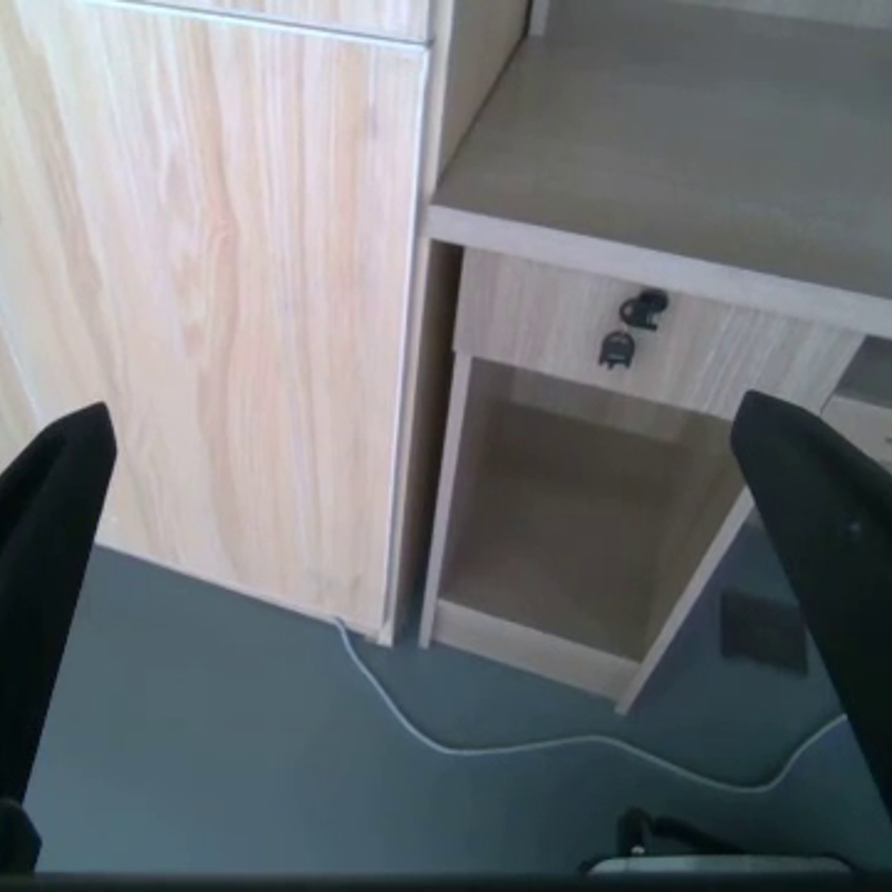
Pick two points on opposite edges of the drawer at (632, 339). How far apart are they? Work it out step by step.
Actual span ≈ 28.7 cm
Opposite edges: (463, 302), (833, 384)
Apparent span = √((833 - 463)² + (384 - 302)²) = 379 px
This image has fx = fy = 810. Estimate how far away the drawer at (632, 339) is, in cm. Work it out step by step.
Depth = focal length × actual span / apparent span = 810 × 28.7 / 379 = 61.3 cm
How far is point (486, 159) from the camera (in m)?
0.648
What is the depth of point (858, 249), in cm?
57.3
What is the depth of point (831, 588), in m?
0.104
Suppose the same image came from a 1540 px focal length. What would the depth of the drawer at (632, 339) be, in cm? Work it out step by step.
Depth = focal length × actual span / apparent span = 1540 × 28.7 / 379 = 116.6 cm
